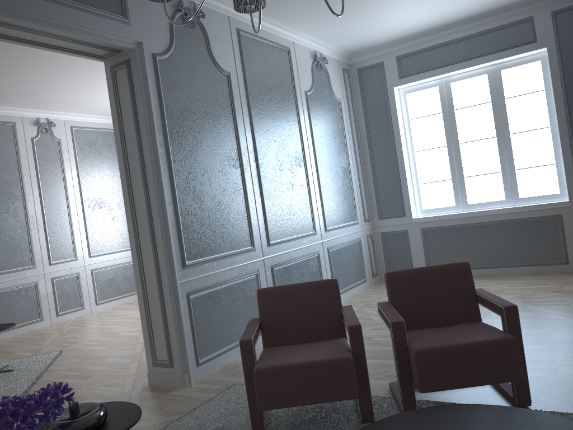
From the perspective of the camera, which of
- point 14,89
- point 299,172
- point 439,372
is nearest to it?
point 439,372

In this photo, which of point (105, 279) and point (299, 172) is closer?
point (299, 172)

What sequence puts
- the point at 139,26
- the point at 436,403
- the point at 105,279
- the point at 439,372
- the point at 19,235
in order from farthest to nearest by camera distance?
the point at 105,279, the point at 19,235, the point at 139,26, the point at 436,403, the point at 439,372

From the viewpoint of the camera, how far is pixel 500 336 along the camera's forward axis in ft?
7.01

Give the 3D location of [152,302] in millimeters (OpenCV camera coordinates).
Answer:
(-882, 630, 3266)

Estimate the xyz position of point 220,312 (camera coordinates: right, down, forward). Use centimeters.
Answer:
(-47, 75, 354)

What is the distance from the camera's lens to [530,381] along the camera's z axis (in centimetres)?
251

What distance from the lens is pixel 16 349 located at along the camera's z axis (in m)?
5.10

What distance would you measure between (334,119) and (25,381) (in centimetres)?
382

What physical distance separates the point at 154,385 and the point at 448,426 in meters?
2.21

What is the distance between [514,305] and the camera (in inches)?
87.6

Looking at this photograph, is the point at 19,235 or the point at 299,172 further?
the point at 19,235

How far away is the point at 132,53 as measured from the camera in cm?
319

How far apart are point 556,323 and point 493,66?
306 centimetres

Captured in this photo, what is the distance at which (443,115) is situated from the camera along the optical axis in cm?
568

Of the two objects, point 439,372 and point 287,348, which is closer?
point 439,372

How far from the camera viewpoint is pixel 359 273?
5.55m

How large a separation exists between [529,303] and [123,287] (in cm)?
545

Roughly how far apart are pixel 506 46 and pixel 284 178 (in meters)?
2.76

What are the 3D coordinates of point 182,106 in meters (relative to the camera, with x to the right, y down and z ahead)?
(-0.72, -0.70, 3.46)

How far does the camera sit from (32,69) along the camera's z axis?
4.87m

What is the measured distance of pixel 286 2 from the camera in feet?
13.6

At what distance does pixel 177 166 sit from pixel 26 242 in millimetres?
3788
